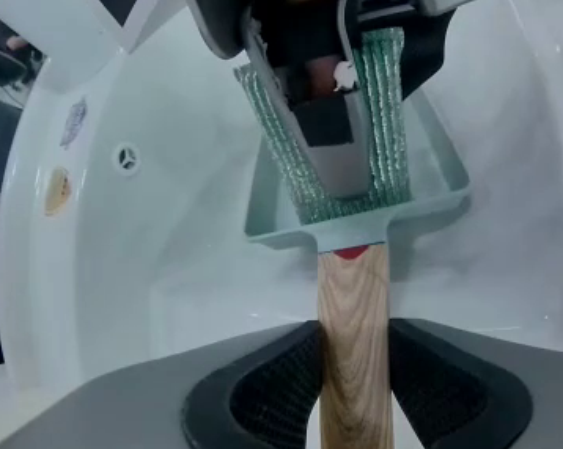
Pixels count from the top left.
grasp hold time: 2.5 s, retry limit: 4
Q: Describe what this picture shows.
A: Two grippers are working over a white basin, one holding a pale green pan by its wooden-looking handle and the other pressing a sparkly green bristled or ribbed piece into it.
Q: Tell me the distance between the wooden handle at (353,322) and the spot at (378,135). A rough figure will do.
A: Around 4 inches.
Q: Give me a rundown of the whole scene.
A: A gripper at the bottom of the frame holds a wood-grain handle attached to a pale green dustpan-like tray inside a white, glossy basin. A second grey and black gripper reaches in from the top, holding a shimmery green brush or scrubber against the tray. A round drain or overflow fitting and two small items on the rim are off to the left.
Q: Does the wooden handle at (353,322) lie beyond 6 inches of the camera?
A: No.
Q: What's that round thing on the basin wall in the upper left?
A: It looks like a small round drain or overflow fitting with a dark, spoked opening.
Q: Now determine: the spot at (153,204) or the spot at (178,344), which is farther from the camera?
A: The spot at (153,204).
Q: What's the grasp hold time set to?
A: The grasp hold time is 2.5 s.
